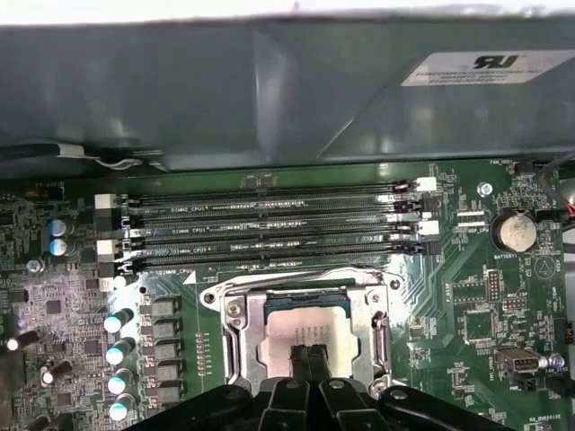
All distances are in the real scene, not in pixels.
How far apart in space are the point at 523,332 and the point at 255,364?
0.477 ft

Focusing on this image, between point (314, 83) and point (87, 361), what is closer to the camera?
point (314, 83)

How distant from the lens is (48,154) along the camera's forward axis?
4.92 inches

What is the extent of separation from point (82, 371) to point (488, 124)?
208 mm

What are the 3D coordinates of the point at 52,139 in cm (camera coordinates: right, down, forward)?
(-7.9, -2.7, 11.9)

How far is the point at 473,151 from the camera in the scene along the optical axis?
0.18 meters

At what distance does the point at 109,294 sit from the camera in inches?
6.88

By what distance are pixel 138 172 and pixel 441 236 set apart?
6.23 inches

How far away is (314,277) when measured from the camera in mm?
180

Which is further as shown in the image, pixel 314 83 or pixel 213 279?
pixel 213 279

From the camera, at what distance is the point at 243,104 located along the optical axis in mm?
93

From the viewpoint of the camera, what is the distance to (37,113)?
0.09 meters

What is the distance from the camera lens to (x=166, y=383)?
0.17m

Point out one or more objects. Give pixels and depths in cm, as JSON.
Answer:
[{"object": "green motherboard", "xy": [467, 306], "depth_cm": 18.9}, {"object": "round silver coin battery", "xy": [514, 232], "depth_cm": 18.4}]

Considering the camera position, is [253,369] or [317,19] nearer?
[317,19]

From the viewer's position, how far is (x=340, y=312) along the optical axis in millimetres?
175

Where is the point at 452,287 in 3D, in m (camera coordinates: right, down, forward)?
(0.088, 0.036, 0.188)

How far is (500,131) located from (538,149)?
0.07 metres
